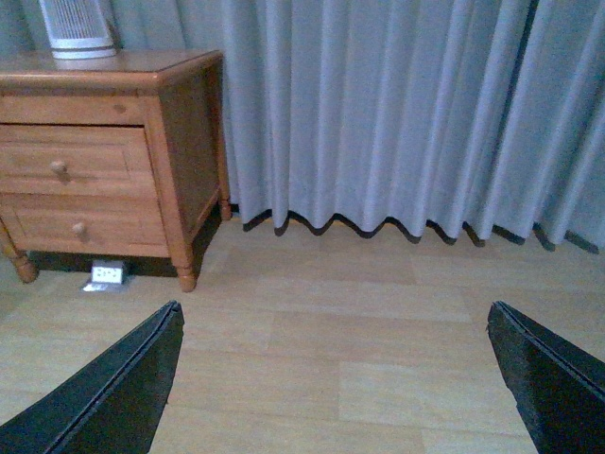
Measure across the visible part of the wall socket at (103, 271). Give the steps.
Actual size ≈ 8.6 cm
Edge pixels: (92, 271), (125, 273)
Size in pixels = √((125 − 92)² + (273 − 271)²) = 33 px
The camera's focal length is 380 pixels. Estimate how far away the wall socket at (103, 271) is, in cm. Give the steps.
Depth = focal length × actual size ÷ size in pixels = 380 × 8.6 ÷ 33 = 99.0 cm
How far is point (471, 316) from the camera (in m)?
0.86
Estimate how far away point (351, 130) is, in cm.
102.3
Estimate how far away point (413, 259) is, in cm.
104.0
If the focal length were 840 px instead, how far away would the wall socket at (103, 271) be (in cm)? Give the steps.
Depth = focal length × actual size ÷ size in pixels = 840 × 8.6 ÷ 33 = 218.9 cm
